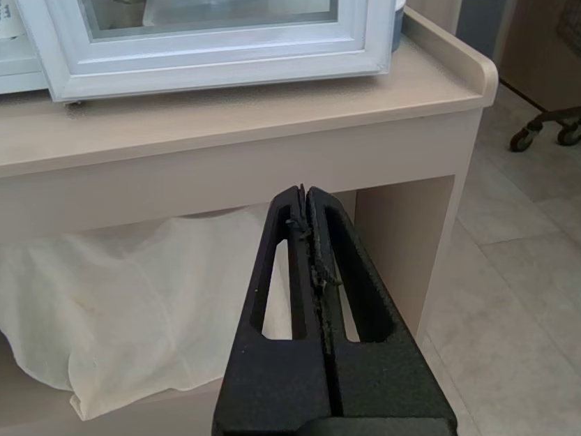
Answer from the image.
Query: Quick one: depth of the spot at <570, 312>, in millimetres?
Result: 1342 millimetres
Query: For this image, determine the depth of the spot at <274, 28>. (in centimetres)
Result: 48.1 centimetres
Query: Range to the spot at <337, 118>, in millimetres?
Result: 478 millimetres
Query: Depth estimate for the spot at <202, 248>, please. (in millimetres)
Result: 675 millimetres
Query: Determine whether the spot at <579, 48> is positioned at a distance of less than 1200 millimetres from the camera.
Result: no
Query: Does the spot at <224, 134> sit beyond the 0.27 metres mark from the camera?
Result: yes
